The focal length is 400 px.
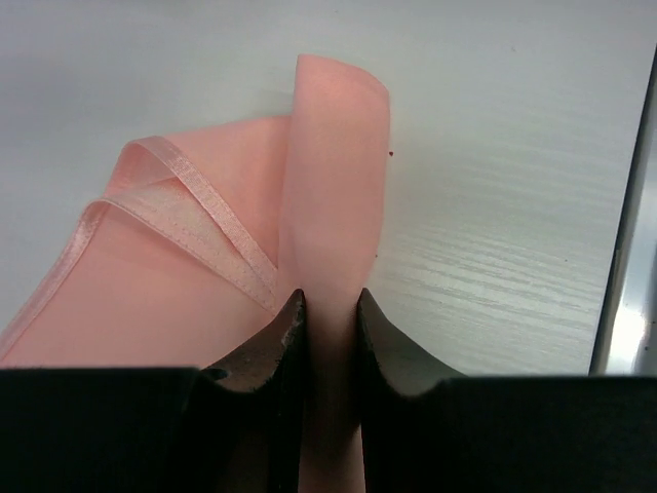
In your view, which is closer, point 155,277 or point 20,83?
point 155,277

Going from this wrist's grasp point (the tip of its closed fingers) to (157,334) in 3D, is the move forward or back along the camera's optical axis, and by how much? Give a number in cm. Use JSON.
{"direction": "forward", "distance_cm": 2.1}

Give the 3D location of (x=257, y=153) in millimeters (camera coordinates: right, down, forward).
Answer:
(-34, -42, 177)

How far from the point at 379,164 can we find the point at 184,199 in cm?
8.7

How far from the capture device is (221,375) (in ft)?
0.252

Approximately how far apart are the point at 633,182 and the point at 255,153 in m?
0.153

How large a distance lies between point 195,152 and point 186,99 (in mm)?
36

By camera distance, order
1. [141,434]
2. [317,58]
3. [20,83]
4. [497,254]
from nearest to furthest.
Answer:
[141,434] → [497,254] → [317,58] → [20,83]

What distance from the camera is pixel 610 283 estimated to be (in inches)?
5.80

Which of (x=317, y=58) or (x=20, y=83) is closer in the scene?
(x=317, y=58)

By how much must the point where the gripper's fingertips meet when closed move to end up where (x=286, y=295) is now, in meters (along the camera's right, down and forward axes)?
(-0.017, 0.000, 0.008)

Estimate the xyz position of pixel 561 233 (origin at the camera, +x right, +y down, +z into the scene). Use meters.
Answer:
(0.087, -0.006, 0.154)

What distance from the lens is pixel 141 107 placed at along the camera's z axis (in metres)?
0.196

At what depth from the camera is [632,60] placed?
0.165 m

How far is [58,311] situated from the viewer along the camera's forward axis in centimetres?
17.7

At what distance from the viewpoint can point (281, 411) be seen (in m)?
0.084

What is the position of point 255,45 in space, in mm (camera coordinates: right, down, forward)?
(-39, -99, 195)

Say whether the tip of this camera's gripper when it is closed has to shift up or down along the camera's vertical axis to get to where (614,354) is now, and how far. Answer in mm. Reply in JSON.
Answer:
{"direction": "down", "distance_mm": 19}

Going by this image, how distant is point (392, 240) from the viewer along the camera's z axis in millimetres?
164

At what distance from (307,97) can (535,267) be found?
11.5 cm

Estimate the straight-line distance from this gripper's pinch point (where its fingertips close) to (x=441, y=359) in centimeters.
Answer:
4.8

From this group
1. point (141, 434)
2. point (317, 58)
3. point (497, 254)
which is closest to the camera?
point (141, 434)

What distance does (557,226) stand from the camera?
15.5cm

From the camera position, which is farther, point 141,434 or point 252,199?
point 252,199

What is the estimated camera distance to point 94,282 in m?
0.180

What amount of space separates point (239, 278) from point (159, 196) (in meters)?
0.055

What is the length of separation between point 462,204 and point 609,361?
7.7 cm
